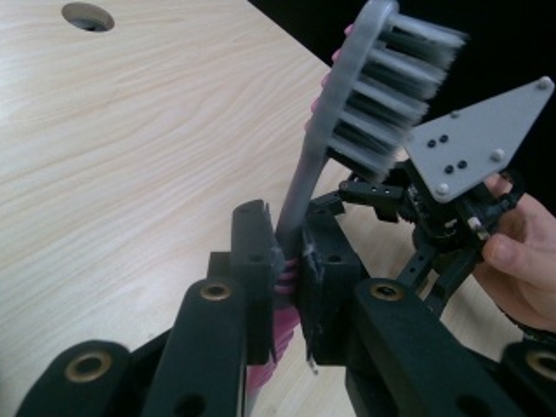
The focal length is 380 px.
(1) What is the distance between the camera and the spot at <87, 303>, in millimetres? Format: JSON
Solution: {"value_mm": 212}
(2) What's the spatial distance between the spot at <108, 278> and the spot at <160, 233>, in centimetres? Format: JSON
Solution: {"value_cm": 4.9}
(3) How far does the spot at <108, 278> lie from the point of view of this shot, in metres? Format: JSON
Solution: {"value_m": 0.226}
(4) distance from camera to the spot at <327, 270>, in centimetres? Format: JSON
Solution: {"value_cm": 7.8}
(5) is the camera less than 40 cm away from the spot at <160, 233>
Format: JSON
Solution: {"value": true}
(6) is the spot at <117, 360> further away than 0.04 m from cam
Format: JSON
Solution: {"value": true}
